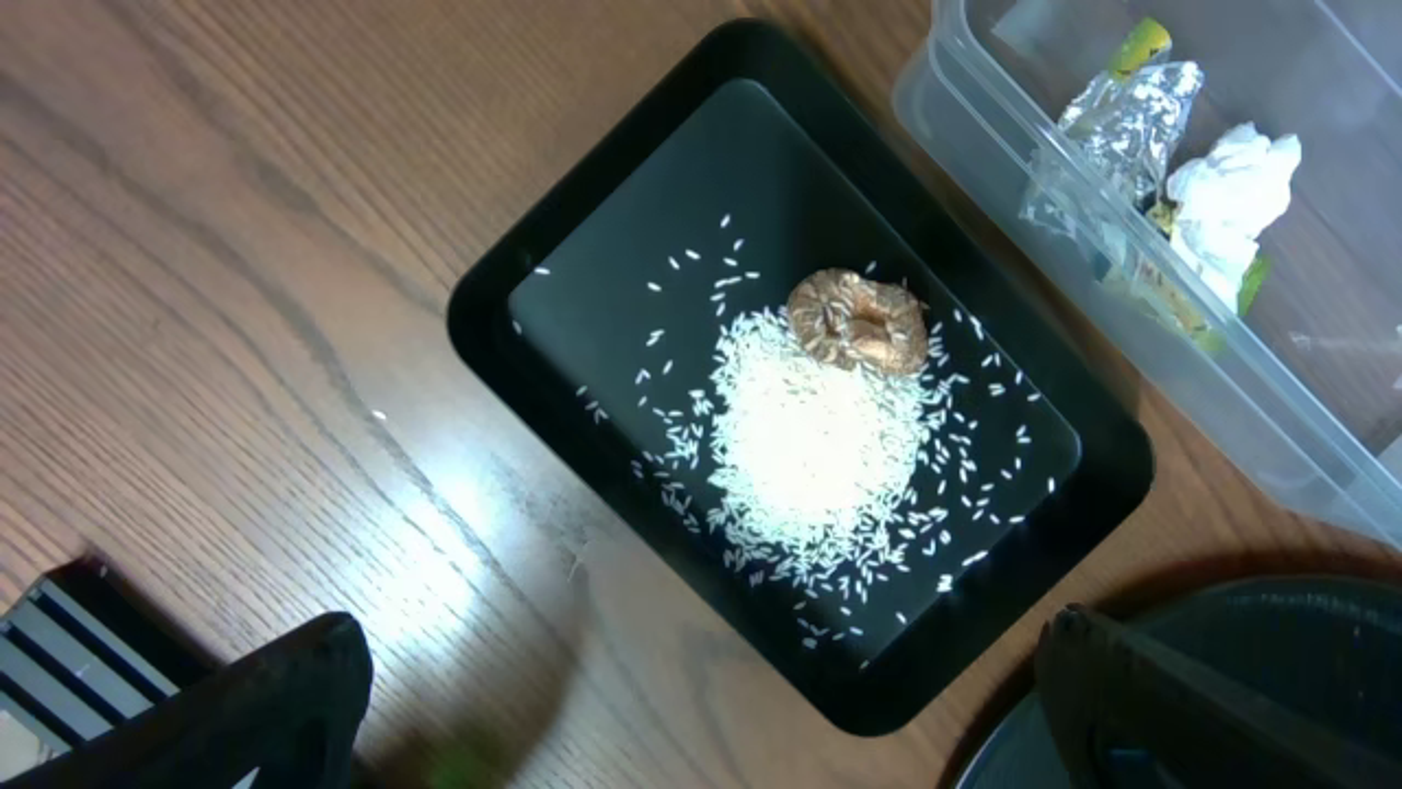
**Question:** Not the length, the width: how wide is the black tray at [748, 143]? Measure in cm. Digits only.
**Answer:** 19.7

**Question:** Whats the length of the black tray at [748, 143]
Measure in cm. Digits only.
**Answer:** 27.9

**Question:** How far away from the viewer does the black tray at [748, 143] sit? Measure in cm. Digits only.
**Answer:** 32.1

